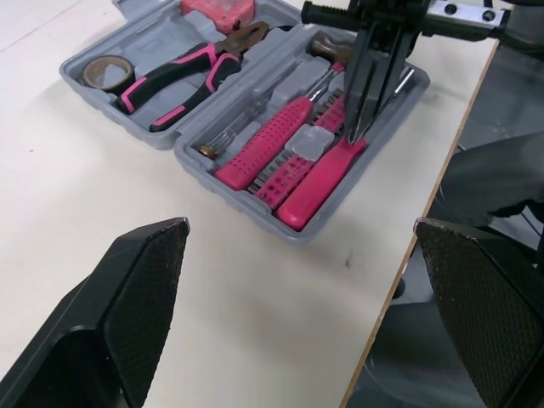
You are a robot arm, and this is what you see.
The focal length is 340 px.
1. Does the perforated pink handle at 264,140 surpass 0.5 inches in width?
yep
2. depth of the perforated pink handle at 264,140
Measure in inches. Reply in plain English.
Maybe 9.9 inches.
